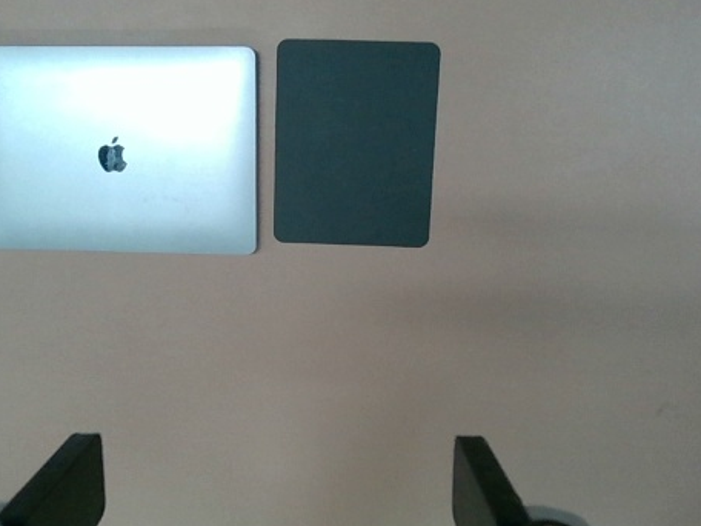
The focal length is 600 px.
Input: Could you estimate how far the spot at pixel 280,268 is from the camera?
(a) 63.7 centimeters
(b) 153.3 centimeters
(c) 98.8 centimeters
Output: a
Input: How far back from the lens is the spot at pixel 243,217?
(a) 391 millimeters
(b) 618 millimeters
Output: b
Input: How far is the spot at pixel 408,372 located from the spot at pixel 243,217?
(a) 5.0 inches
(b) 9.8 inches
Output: b
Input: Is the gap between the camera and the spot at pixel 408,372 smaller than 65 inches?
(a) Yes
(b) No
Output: a
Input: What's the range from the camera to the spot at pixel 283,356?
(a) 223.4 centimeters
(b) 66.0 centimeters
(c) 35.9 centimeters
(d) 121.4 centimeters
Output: b
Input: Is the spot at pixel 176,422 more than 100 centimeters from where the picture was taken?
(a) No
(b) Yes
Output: a
